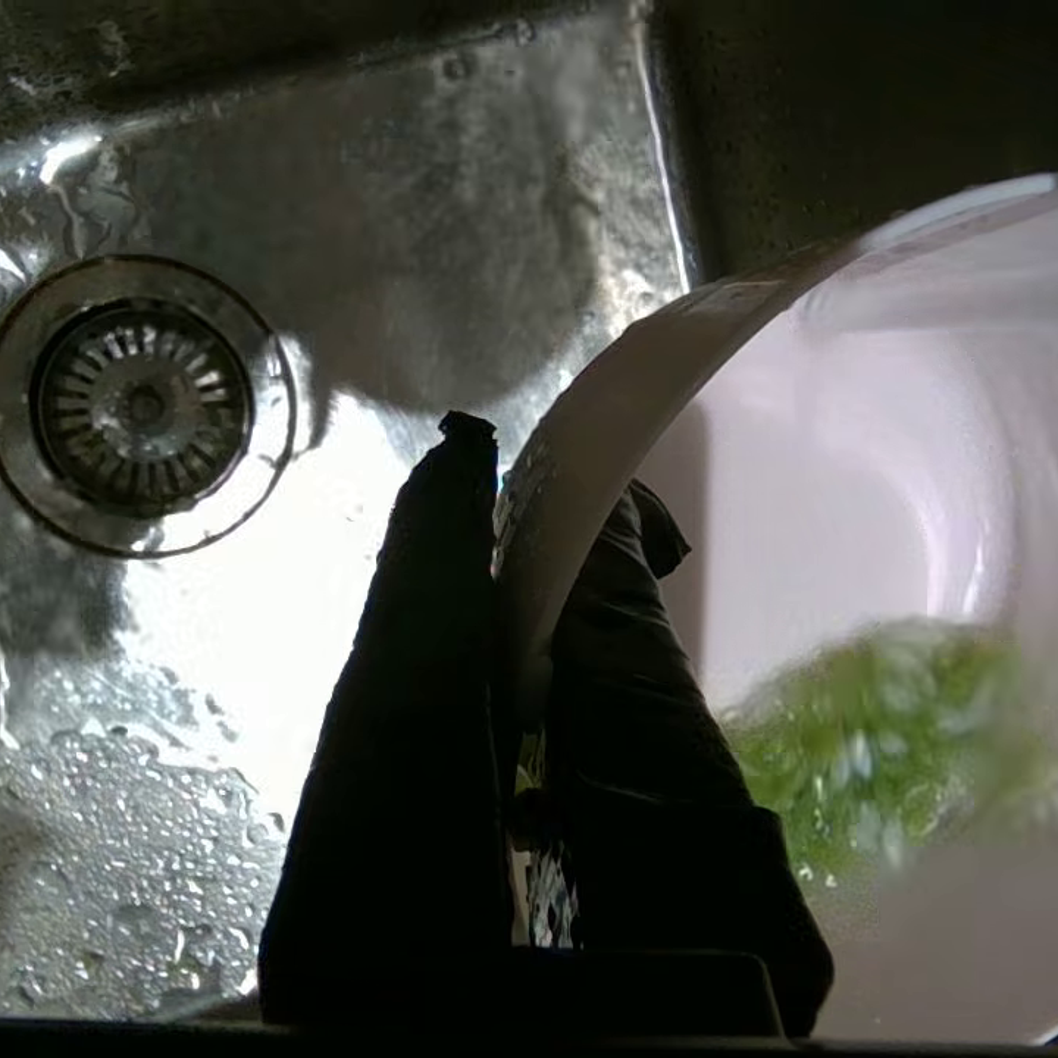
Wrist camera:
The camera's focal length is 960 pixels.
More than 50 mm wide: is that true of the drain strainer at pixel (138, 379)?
yes
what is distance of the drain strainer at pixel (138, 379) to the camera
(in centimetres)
roughly 37.1 cm
